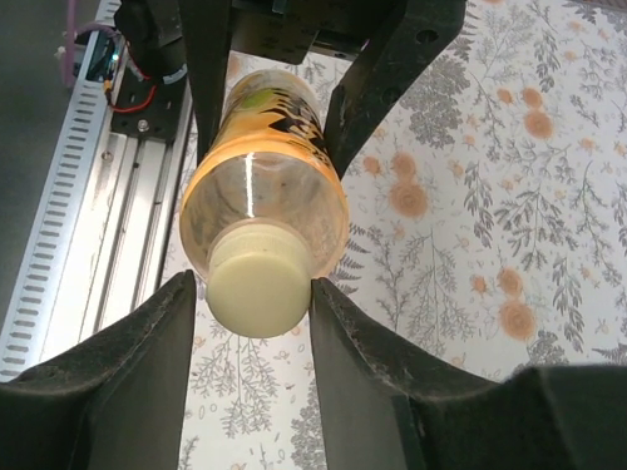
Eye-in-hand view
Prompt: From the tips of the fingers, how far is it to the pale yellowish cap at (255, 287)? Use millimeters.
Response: 13mm in a straight line.

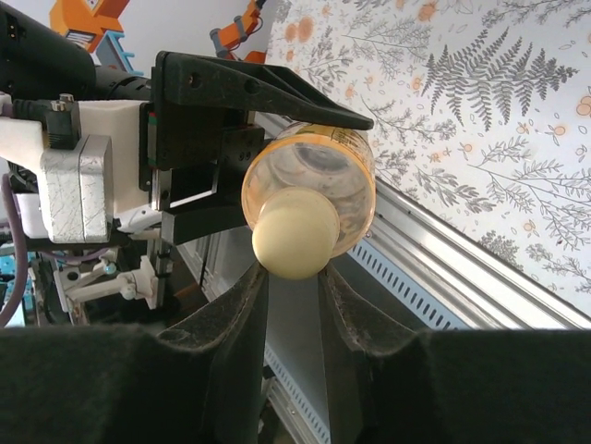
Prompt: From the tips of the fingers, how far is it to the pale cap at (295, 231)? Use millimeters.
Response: 25mm in a straight line.

